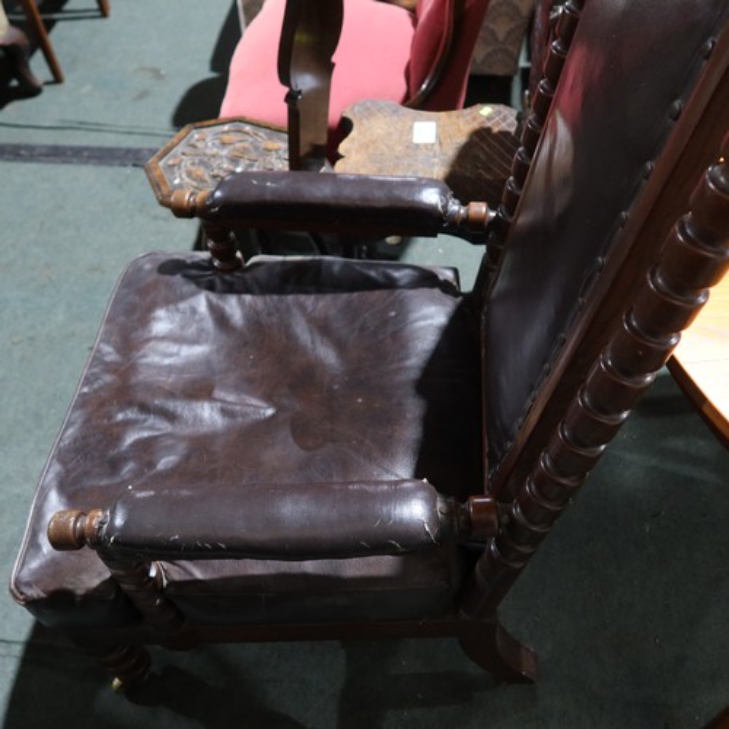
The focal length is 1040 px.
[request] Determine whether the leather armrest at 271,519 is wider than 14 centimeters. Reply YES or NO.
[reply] NO
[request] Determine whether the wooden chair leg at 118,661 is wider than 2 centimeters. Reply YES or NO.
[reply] YES
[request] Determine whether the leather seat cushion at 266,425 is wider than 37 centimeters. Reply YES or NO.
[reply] YES
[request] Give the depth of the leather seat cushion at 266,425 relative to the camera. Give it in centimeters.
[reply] Around 124.8 centimeters
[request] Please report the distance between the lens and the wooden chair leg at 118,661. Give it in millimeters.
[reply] Around 1304 millimeters
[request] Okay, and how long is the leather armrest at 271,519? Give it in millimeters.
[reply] Around 436 millimeters
